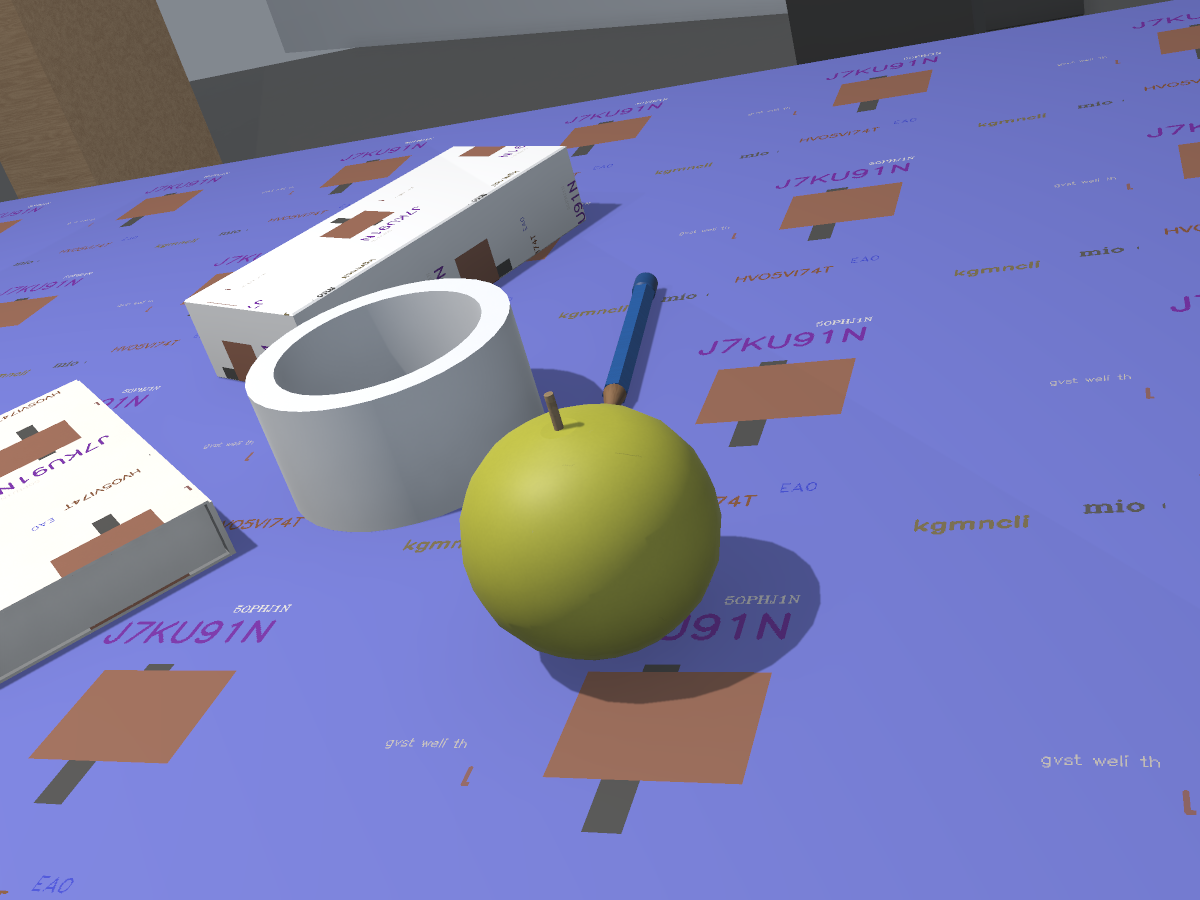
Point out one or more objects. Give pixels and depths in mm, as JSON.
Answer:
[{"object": "box", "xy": [395, 245], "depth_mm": 571}, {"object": "pencil", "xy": [630, 339], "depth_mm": 500}]

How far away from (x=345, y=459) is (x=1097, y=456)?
23.2 cm

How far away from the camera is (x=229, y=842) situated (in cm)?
32.9

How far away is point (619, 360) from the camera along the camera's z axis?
19.17 inches

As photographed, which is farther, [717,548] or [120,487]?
[120,487]

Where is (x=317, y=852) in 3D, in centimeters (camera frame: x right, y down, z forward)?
(-6.8, 9.7, 31.7)

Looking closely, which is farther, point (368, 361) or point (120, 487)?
point (368, 361)

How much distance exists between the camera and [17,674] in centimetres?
42.3

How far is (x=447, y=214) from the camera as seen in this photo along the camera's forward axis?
589 mm

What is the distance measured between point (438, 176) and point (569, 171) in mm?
65

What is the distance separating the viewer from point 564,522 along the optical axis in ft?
1.036

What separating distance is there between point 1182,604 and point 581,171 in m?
0.477

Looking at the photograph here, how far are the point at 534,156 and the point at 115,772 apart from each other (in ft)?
1.209

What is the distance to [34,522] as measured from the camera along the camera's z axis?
1.519 feet

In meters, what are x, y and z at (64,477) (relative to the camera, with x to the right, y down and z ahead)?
(-0.200, 0.010, 0.490)

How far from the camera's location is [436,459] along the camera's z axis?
17.00 inches

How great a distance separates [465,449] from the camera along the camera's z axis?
43.6 cm

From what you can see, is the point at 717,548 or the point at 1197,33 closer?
the point at 717,548
